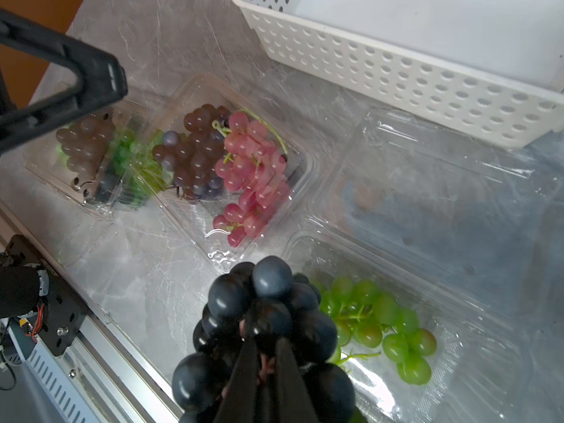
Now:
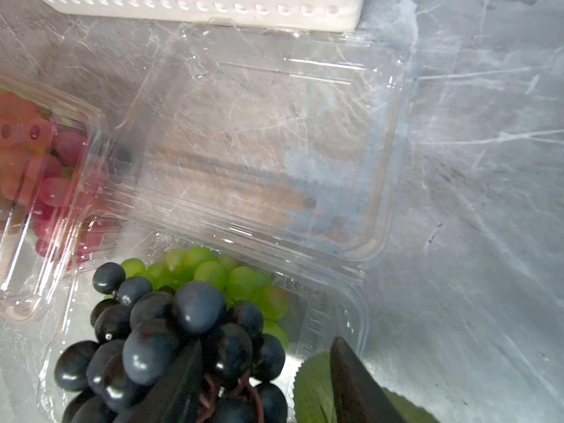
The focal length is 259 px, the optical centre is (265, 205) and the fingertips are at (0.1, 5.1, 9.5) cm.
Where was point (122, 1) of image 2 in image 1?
[331, 71]
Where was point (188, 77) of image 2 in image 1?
[362, 139]
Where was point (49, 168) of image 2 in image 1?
[267, 179]
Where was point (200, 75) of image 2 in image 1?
[372, 139]
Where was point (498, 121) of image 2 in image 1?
out of view
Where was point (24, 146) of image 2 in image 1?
[254, 158]
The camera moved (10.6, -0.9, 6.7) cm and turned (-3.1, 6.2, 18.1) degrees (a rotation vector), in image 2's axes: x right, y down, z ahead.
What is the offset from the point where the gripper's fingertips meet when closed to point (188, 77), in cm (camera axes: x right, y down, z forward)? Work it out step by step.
Match in image 1: (362, 139)
Lens distortion: small
Corrected for the turn = (362, 139) rotated by (3.1, -6.2, -18.1) degrees = (306, 104)
Shift in x = 306 - 188 = 118 px
Pixels from centre = 306 - 265 = 41 px
Depth = (focal length × move right - pixels from centre × move ahead) / shift = (259 × 10.6 - 41 × 6.7) / 118 = (2745.4 - 274.7) / 118 = 2470.7 / 118 = 20.9 cm
Right of the camera ≈ -6.3 cm
Down from the camera ≈ -9.6 cm
From the fingertips = (right, down, depth) - fingertips = (-6.3, -9.6, 20.9) - (0.1, 5.1, 9.5) = (-6.4, -14.7, 11.4) cm
Between the fingers? no
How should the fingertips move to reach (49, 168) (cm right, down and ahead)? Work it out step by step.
Match in image 1: (267, 179)
Lens distortion: small
Corrected for the turn = (267, 179) rotated by (3.1, -6.2, -18.1) degrees = (229, 170)
Shift in x = 229 - 49 = 180 px
Pixels from centre = 229 - 265 = -36 px
Depth = (focal length × move right - pixels from centre × move ahead) / shift = (259 × 10.6 - (-36) × 6.7) / 180 = (2745.4 - (-241.2)) / 180 = 2986.6 / 180 = 16.6 cm
Right of the camera ≈ -13.9 cm
Down from the camera ≈ -2.2 cm
From the fingertips = (right, down, depth) - fingertips = (-13.9, -2.2, 16.6) - (0.1, 5.1, 9.5) = (-14.0, -7.3, 7.1) cm
Between the fingers? no
